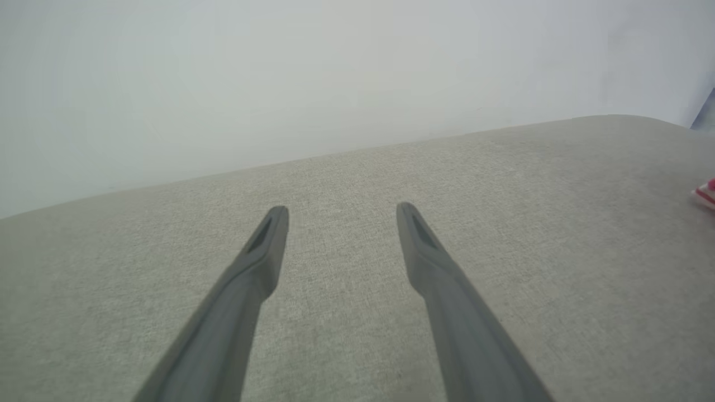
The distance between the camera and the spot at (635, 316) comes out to 153 millimetres.
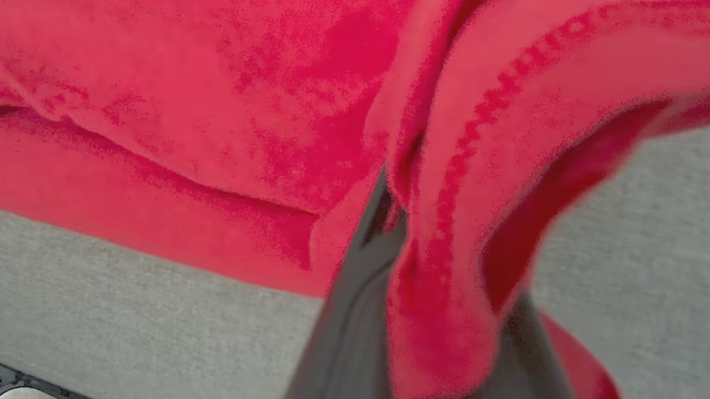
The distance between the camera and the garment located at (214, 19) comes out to 170 millimetres.
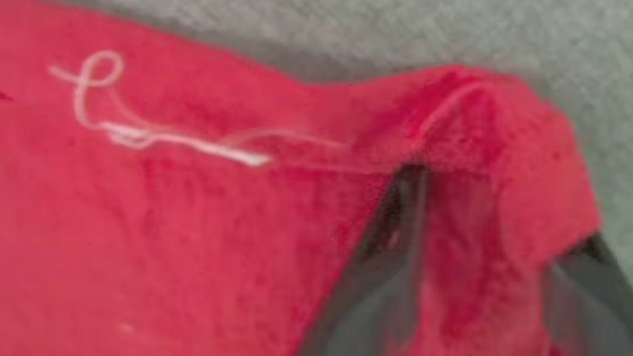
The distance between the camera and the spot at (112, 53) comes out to 90 millimetres.
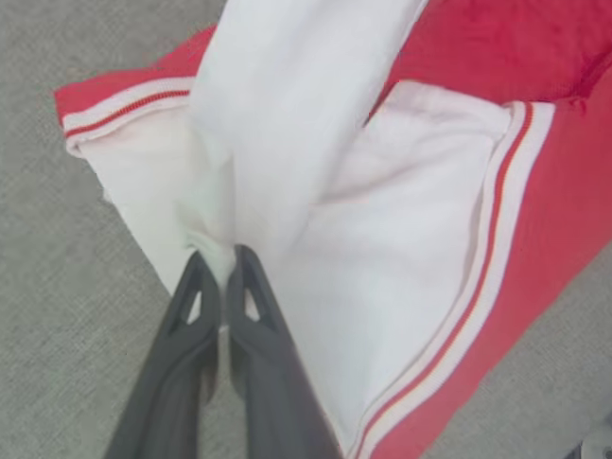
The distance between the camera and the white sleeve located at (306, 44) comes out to 170 millimetres.
